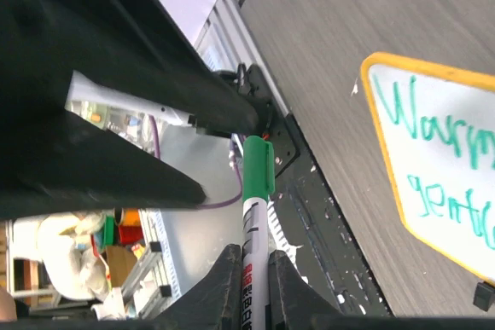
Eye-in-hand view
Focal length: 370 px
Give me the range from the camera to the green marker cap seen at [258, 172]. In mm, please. About 161mm
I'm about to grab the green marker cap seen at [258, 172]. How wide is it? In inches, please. About 0.5in
